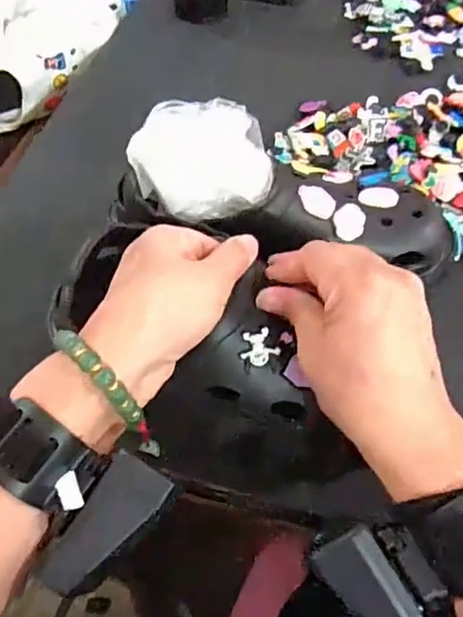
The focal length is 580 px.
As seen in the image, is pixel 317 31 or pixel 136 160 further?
pixel 317 31

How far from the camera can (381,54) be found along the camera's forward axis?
24.78 inches

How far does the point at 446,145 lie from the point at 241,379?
32.3 centimetres

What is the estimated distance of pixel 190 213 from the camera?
38.0cm

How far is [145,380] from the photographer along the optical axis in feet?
0.96

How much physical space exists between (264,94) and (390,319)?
42.5 centimetres

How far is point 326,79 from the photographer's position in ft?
2.06

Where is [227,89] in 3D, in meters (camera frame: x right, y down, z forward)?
(-0.005, -0.240, 0.634)

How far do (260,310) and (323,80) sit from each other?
15.49 inches

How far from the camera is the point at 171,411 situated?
0.32 m

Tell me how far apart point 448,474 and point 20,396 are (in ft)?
0.64

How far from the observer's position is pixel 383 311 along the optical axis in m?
0.27

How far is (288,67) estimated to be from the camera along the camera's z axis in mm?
643

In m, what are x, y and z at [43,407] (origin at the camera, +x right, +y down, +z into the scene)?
(-0.087, 0.046, 0.267)

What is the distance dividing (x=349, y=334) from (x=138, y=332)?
10.1cm

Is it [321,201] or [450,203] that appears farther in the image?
[450,203]

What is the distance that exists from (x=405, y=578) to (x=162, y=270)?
0.18m

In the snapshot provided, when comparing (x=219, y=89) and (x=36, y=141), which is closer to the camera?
(x=36, y=141)

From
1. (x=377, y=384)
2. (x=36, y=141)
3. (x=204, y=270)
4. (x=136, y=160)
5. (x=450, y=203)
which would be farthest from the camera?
(x=36, y=141)

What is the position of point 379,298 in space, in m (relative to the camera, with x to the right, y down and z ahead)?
(0.069, -0.005, 0.274)

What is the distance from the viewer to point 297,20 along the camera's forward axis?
0.68m

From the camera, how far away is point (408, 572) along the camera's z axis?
263mm

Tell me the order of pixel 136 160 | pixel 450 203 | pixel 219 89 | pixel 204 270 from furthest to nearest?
pixel 219 89 → pixel 450 203 → pixel 136 160 → pixel 204 270
